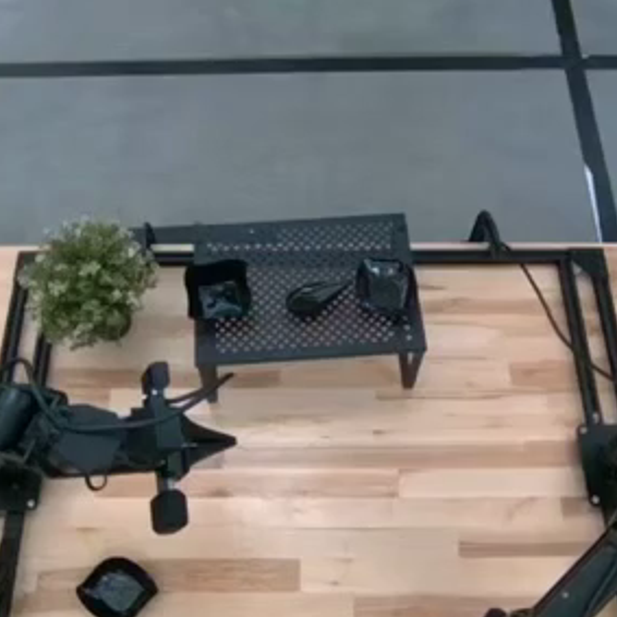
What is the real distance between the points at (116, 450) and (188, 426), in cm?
8.3
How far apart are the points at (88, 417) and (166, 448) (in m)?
0.085
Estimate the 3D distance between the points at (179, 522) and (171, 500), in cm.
2.4
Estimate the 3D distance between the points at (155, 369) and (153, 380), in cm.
1.2
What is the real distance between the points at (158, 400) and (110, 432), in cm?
6.8
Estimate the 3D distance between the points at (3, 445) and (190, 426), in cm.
19.2
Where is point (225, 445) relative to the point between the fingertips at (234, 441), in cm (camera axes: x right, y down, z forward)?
-0.8, 0.3, -1.5
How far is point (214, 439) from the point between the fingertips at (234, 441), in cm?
2.4
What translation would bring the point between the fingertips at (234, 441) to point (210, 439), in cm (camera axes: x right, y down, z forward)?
-2.6, -0.4, -1.1
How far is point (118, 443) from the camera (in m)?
0.720
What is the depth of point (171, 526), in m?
0.717
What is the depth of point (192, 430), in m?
0.770
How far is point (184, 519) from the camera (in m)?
0.719
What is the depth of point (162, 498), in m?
0.724
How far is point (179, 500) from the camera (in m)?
0.724
